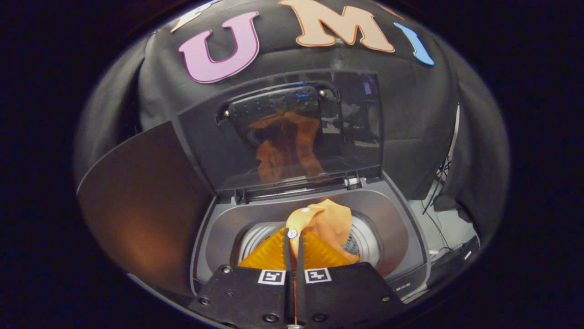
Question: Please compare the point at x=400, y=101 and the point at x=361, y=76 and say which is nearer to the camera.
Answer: the point at x=361, y=76

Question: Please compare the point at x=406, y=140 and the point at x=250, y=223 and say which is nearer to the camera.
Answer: the point at x=250, y=223

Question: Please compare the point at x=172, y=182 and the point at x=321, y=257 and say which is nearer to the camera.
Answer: the point at x=321, y=257

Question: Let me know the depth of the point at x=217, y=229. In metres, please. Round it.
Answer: 0.22 meters

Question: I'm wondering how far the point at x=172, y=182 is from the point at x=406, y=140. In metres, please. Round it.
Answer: 0.69 meters

